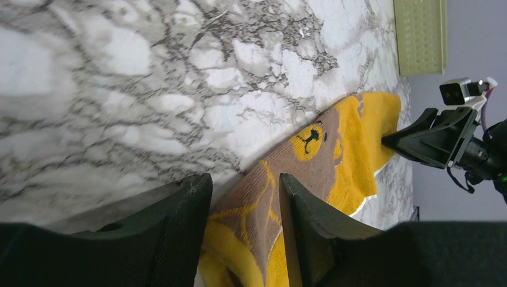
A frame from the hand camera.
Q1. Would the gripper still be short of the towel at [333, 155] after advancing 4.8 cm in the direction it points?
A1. yes

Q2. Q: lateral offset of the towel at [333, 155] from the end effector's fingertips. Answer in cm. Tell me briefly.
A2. My estimate is 8.8 cm to the right.

